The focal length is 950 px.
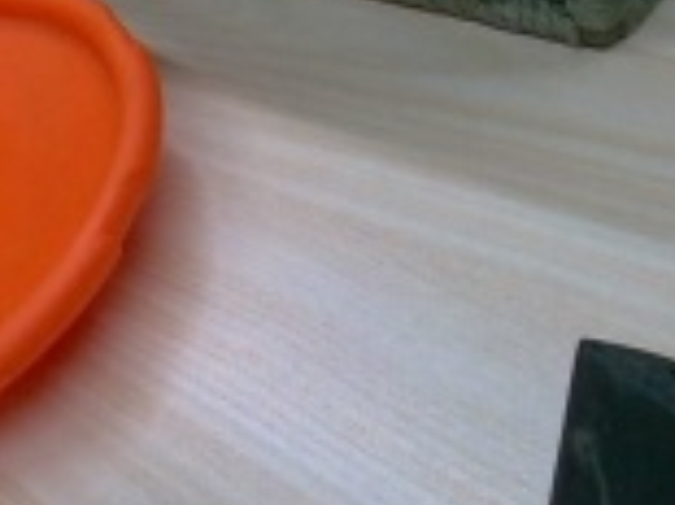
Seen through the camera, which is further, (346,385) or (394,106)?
(394,106)

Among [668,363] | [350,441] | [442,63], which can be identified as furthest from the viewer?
[442,63]

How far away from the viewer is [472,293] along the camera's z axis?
179mm

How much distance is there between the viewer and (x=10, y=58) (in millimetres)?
231

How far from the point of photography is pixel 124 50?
0.204 meters

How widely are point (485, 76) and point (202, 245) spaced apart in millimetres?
71

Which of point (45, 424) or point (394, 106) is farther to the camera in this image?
point (394, 106)

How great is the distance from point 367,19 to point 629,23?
5.7 cm

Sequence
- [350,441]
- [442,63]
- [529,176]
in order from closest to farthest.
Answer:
[350,441] < [529,176] < [442,63]

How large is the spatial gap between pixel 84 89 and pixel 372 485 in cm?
11.5

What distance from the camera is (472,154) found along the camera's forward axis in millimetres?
202

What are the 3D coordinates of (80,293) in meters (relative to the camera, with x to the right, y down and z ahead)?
(-0.046, 0.007, 0.165)

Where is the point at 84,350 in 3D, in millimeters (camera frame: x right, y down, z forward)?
(-50, 19, 182)

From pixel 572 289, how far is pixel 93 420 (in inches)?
3.46

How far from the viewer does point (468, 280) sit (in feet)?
0.595

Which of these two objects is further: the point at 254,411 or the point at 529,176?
the point at 529,176

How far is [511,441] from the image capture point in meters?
0.158

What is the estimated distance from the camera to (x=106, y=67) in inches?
8.34

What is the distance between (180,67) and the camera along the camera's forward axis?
23.8 centimetres

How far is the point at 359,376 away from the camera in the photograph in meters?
0.170

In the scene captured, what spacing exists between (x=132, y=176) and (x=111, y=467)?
0.056 meters

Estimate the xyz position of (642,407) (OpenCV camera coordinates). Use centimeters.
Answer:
(2.6, 1.4, 9.0)
